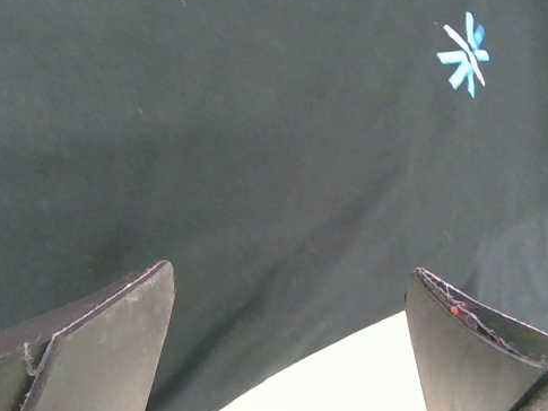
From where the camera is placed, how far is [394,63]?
0.286 meters

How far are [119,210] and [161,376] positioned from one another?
8.9 cm

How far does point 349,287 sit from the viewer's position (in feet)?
0.942

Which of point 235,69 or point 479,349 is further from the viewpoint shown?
point 235,69

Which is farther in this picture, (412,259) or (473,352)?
(412,259)

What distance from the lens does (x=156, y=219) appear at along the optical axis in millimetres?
225

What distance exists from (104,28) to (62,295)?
12.2 cm

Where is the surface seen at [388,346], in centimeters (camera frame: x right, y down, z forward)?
(8.3, 10.3, 31.6)

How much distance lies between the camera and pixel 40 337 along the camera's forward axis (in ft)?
0.280

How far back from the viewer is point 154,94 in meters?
0.218

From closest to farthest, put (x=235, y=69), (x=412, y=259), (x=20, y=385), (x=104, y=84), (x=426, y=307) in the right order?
(x=20, y=385), (x=426, y=307), (x=104, y=84), (x=235, y=69), (x=412, y=259)

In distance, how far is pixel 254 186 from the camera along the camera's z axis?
24.8 centimetres

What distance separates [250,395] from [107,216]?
0.136 metres

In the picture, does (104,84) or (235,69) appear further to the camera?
(235,69)

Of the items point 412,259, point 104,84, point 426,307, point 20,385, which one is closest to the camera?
point 20,385

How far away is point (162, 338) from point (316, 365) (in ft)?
0.560

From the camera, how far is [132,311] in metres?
0.117

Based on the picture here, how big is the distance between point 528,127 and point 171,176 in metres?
0.305

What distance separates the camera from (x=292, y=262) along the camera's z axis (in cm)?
26.4

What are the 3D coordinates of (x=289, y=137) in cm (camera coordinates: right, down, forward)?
(0.9, -3.9, 25.5)

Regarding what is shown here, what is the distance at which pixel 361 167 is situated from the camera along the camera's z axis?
0.282 meters

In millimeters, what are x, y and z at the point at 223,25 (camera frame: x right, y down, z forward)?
(-25, -91, 230)

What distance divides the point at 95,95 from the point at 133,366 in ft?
0.443
